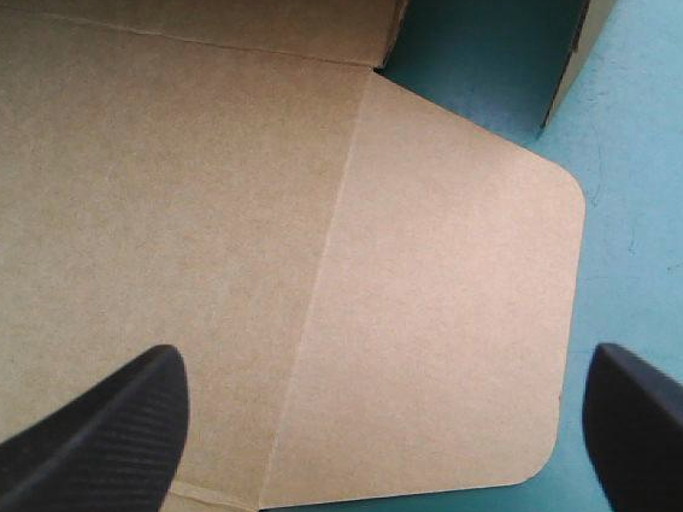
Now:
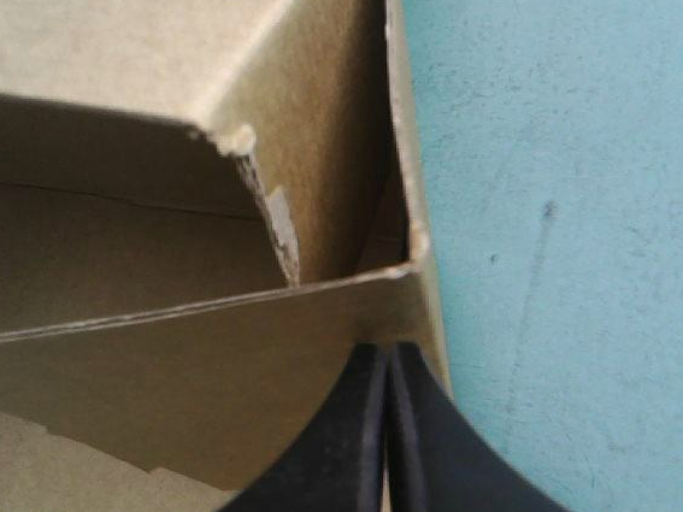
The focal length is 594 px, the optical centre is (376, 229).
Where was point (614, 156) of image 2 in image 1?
out of view
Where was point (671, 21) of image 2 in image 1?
out of view
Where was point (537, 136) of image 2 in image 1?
out of view
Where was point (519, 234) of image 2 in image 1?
out of view
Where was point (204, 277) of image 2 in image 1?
out of view
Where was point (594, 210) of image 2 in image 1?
out of view
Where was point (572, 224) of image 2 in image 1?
out of view
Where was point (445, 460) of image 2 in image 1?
on the gripper
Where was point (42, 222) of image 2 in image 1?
out of view
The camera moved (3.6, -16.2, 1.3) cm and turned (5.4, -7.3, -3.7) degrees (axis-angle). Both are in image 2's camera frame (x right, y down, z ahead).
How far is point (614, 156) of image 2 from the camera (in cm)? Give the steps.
Same point in image 1: out of view, so can't triangulate
Depth by eye ≈ 30.5 cm
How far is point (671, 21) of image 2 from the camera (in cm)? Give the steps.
Same point in image 1: out of view, so can't triangulate
Depth by eye ≈ 33.3 cm
